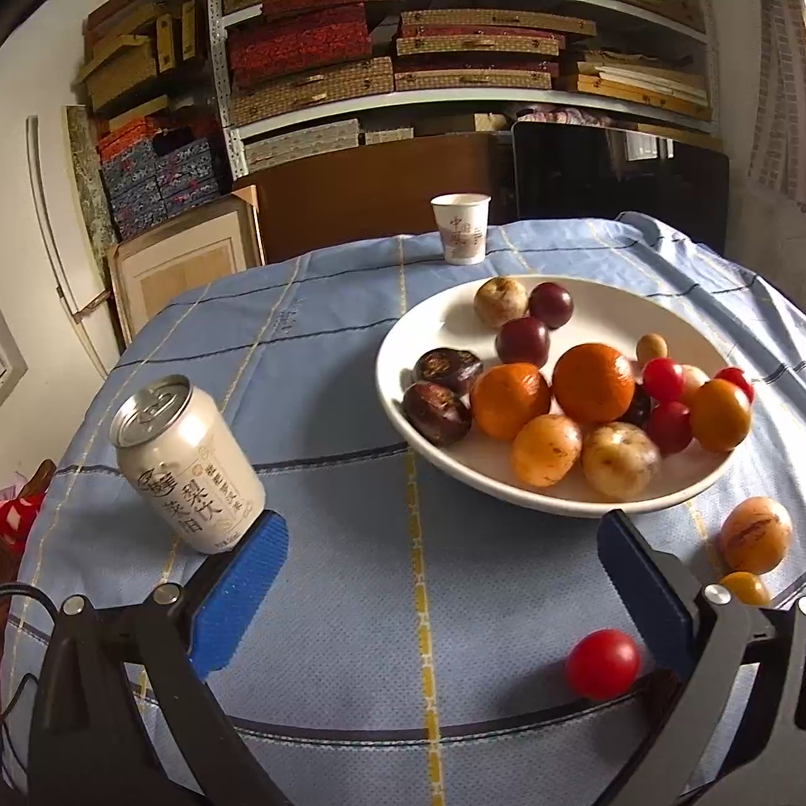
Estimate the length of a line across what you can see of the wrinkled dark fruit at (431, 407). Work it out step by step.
Physical size ≈ 4.0 cm
Edges: (409, 386), (462, 437)
Apparent size = sqrt((462 - 409)^2 + (437 - 386)^2) = 74 px
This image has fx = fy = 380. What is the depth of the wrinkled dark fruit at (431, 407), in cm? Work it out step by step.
Depth = focal length * physical size / apparent size = 380 * 4.0 / 74 = 20.5 cm
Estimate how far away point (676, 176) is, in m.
1.03
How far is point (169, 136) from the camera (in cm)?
89.5
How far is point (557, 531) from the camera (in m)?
0.18
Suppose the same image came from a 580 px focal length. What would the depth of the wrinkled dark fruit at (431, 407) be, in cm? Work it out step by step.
Depth = focal length * physical size / apparent size = 580 * 4.0 / 74 = 31.4 cm
